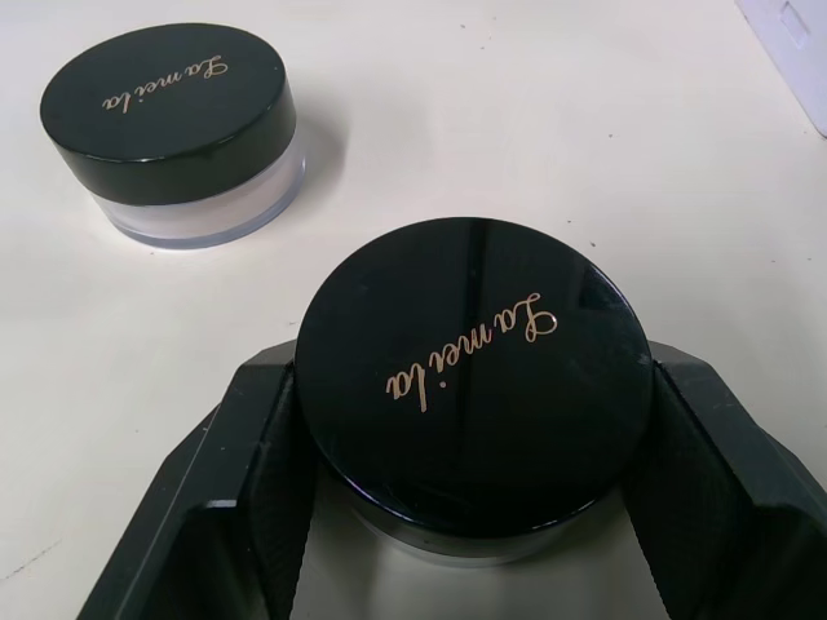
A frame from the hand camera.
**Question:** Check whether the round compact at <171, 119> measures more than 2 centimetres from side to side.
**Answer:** yes

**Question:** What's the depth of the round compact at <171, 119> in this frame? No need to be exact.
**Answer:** About 4 inches from the camera.

